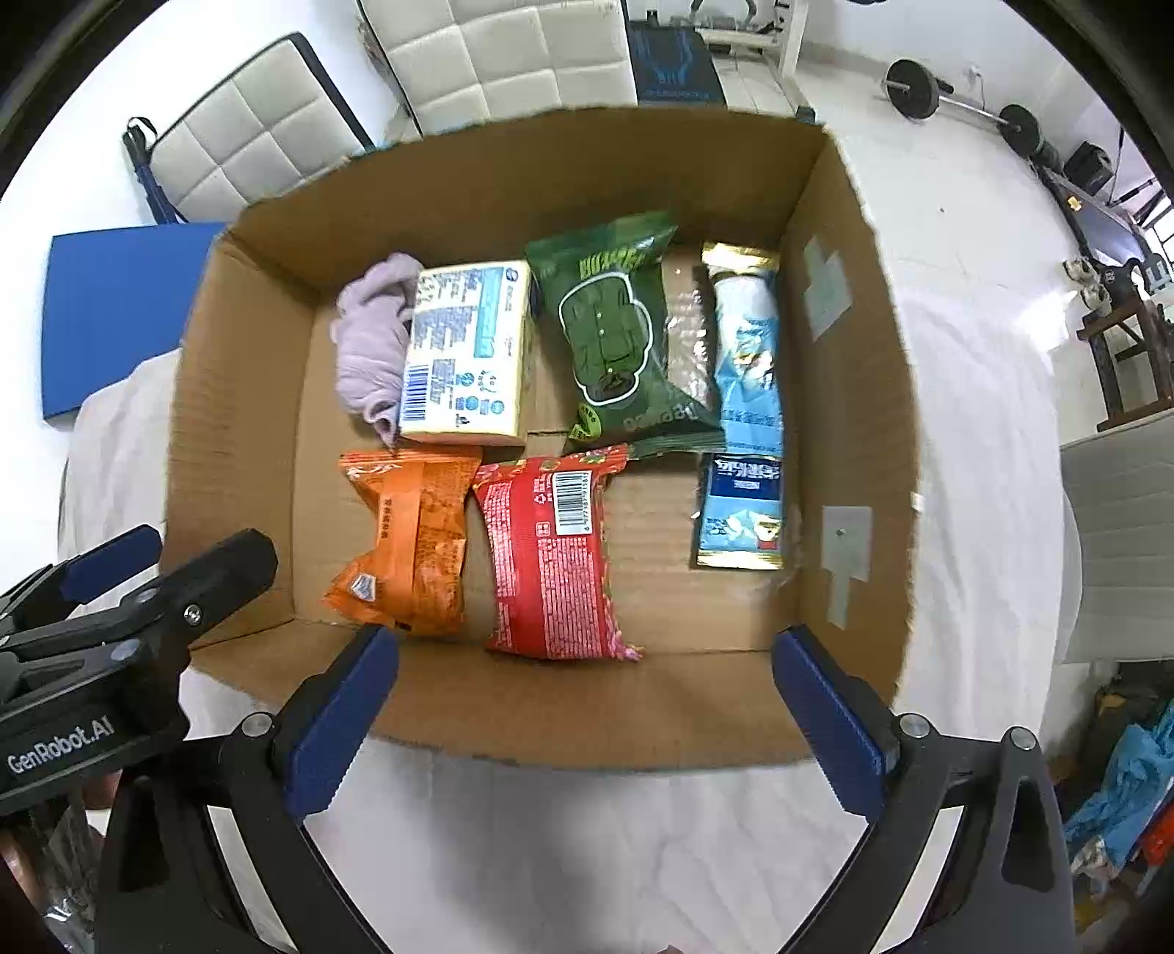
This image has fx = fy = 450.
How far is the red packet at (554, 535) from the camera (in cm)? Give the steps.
Physical size ≈ 9.2 cm
Edge pixels: (549, 457), (563, 660)
Apparent size = sqrt((563 - 549)^2 + (660 - 457)^2) = 203 px
Depth = focal length * physical size / apparent size = 450 * 9.2 / 203 = 20.4 cm
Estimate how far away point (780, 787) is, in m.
0.202
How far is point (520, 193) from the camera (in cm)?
18.2
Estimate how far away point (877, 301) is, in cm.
12.4
